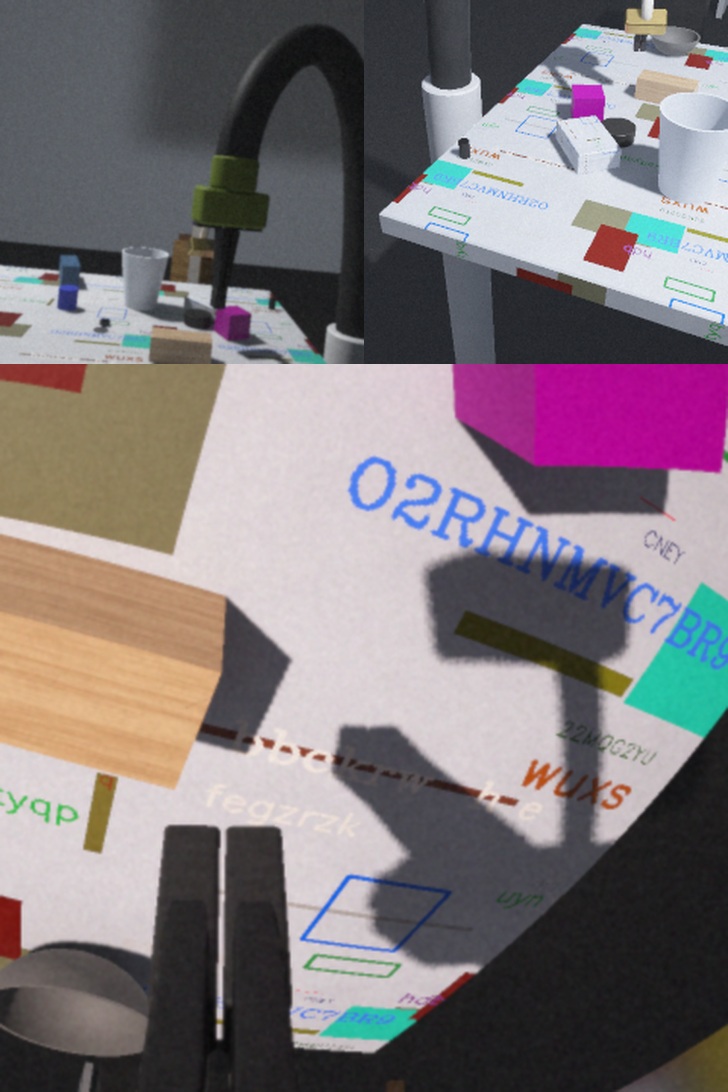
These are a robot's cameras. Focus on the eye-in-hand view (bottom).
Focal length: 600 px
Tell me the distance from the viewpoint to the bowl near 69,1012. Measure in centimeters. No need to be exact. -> About 26 cm.
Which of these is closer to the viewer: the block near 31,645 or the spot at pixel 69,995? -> The block near 31,645.
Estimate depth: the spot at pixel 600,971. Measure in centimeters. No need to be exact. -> About 236 cm.
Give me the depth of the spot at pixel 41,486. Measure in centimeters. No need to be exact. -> About 12 cm.
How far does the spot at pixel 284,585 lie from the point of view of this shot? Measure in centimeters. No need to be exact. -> About 15 cm.
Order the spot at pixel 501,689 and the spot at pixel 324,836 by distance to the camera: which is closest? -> The spot at pixel 501,689.
